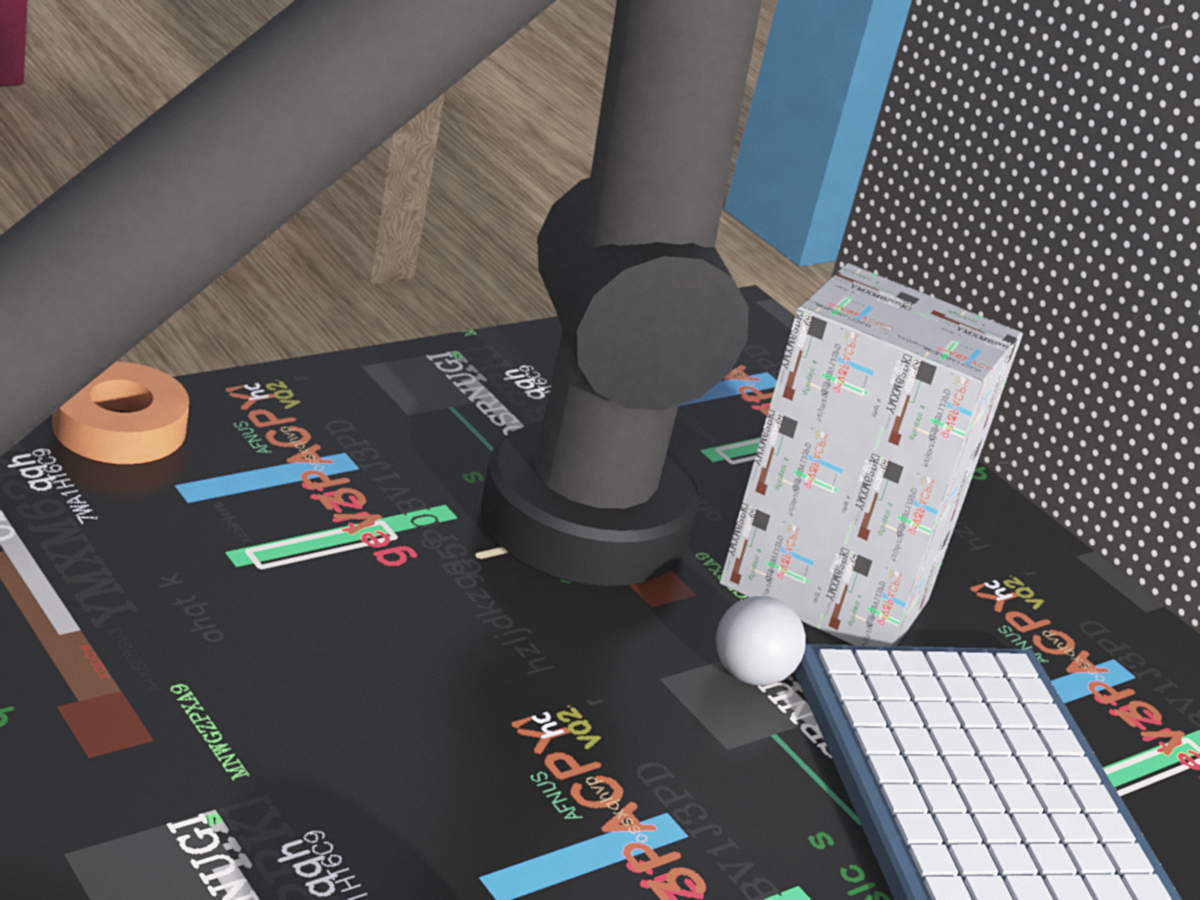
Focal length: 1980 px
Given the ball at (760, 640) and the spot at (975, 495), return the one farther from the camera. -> the spot at (975, 495)
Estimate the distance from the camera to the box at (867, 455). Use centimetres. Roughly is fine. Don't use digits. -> ninety-five centimetres
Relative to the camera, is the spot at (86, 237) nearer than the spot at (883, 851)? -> yes
